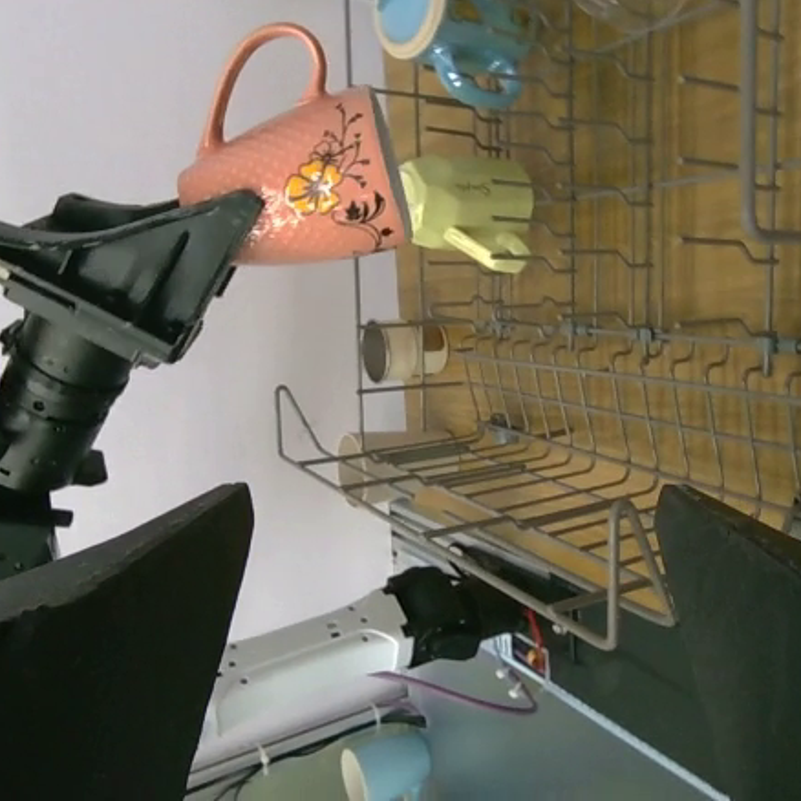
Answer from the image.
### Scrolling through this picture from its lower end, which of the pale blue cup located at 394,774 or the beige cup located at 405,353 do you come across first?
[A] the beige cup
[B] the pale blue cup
[B] the pale blue cup

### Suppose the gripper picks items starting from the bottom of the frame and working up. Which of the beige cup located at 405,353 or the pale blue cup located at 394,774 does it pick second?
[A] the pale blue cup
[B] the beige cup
[B] the beige cup

